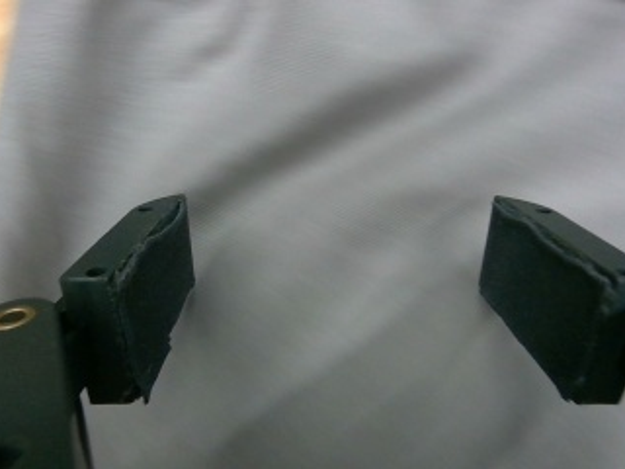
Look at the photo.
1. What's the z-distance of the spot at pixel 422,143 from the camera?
13 centimeters
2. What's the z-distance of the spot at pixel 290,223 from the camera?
12 centimeters
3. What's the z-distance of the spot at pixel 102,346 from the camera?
7 centimeters
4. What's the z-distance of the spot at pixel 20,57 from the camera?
13 centimeters
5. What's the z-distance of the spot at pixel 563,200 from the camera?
12 centimeters
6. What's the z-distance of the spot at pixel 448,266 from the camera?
11 centimeters
